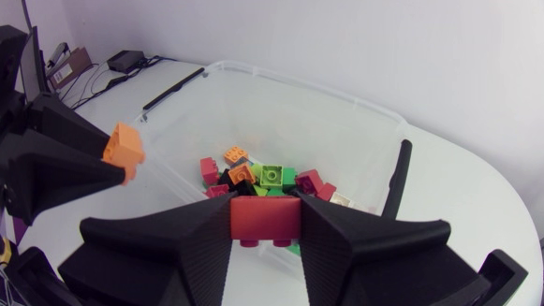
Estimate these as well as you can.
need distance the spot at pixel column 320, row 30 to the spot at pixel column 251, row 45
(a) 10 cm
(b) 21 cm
b

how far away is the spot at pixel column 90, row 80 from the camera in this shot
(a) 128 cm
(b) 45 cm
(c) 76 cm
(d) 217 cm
c

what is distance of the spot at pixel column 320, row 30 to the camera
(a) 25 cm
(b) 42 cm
b

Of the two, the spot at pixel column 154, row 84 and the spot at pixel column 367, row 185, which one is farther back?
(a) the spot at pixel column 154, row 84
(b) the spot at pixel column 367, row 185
a

